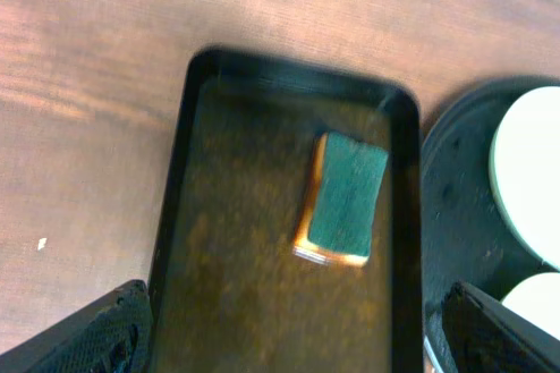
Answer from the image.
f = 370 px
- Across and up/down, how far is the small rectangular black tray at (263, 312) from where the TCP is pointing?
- left 2.4 cm, down 13.6 cm
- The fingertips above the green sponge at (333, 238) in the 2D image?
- nope
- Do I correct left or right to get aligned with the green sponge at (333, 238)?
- right
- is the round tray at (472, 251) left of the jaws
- nope
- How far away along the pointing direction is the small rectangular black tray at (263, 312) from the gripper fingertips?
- about 12.3 cm
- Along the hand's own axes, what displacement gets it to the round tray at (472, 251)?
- right 15.4 cm, down 13.3 cm, forward 18.8 cm
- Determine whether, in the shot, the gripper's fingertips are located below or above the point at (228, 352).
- above
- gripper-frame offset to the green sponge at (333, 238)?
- right 2.7 cm, down 8.9 cm, forward 14.7 cm
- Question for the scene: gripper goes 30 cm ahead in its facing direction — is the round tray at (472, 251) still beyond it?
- nope
